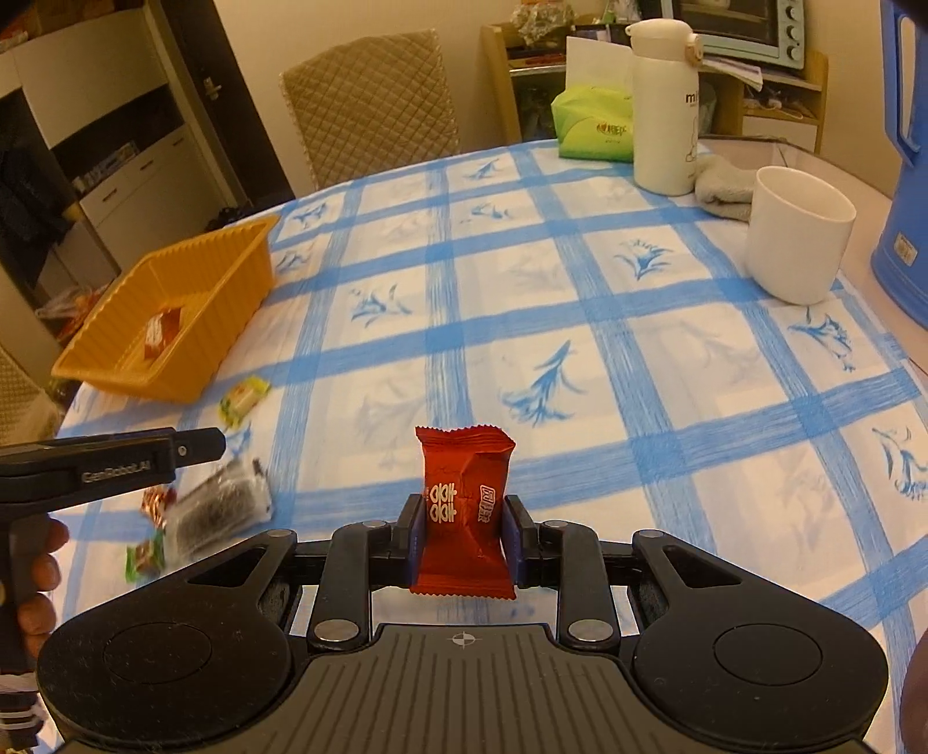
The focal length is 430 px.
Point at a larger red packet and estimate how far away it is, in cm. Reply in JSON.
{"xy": [465, 461], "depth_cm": 13.6}
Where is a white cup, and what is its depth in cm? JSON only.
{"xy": [800, 228], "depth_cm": 20.5}
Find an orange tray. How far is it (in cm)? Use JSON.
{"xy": [195, 273], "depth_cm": 43.1}
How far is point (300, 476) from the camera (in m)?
0.25
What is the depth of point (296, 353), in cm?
32.8
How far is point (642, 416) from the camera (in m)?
0.23
